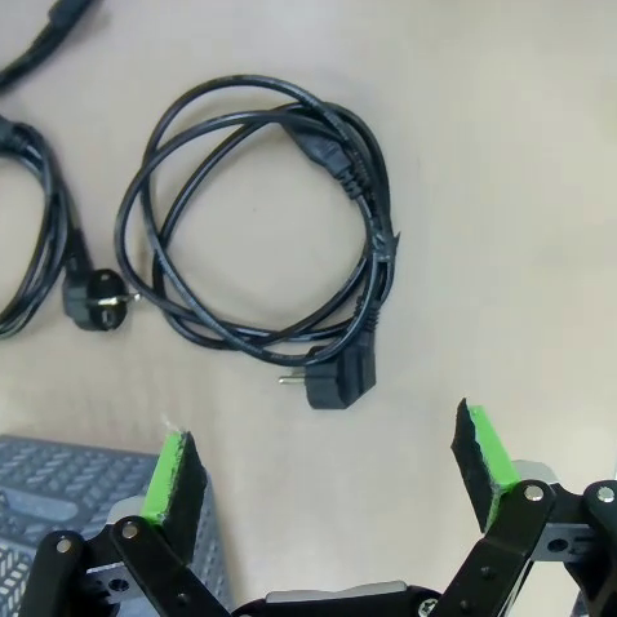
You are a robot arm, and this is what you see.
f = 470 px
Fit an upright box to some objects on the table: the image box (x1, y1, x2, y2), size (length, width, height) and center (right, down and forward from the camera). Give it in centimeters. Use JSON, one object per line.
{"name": "black power cable", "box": [115, 75, 398, 408], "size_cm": [17.0, 15.8, 3.2], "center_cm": [-2.7, -4.3, 25.4]}

